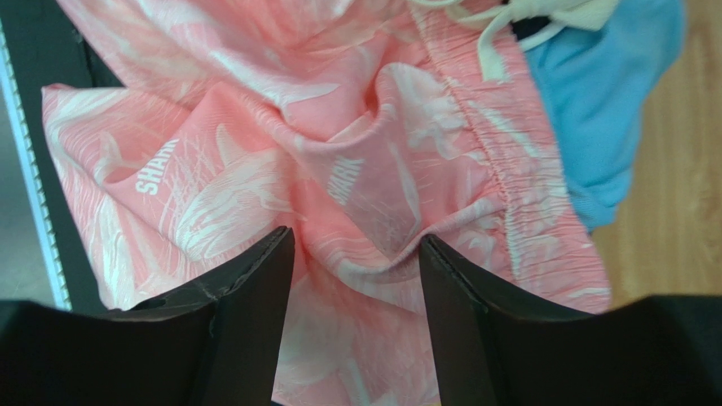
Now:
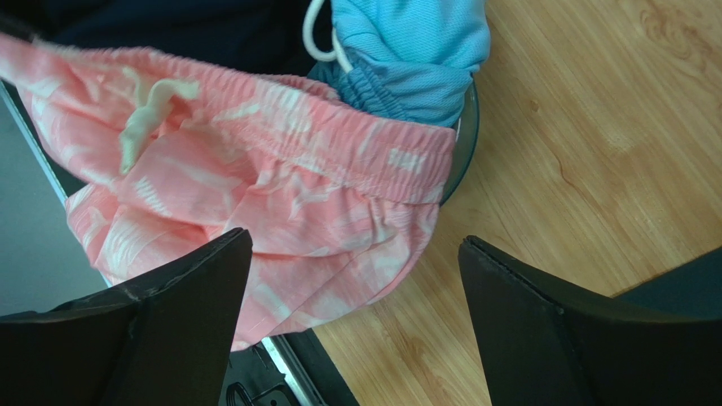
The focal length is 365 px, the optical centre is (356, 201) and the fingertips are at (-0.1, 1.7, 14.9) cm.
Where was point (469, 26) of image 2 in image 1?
[625, 166]
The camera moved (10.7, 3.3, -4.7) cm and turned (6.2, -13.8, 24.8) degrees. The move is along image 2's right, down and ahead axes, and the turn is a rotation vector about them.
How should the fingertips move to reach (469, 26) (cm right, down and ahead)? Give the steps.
Match in image 1: (625, 166)
Lens distortion: small
Corrected for the turn = (625, 166) rotated by (-6.2, 13.8, -24.8) degrees = (737, 47)
Parallax in x = 737 − 469 = 268 px
Pixels from centre = 737 − 356 = 381 px
Depth = (focal length × move right − pixels from centre × move ahead) ÷ parallax = (365 × 10.7 − 381 × (-4.7)) ÷ 268 = (3905.5 − (-1790.7)) ÷ 268 = 5696.2 ÷ 268 = 21.3 cm
Right of the camera = (x − centre x) × depth ÷ focal length = (469 − 356) × 21.3 ÷ 365 = 6.6 cm
Down from the camera = (y − centre y) × depth ÷ focal length = (26 − 201) × 21.3 ÷ 365 = -10.2 cm
From the fingertips = (right, down, depth) − fingertips = (6.6, -10.2, 21.3) − (-0.1, 1.7, 14.9) = (6.7, -11.9, 6.4) cm
Between the fingers? no
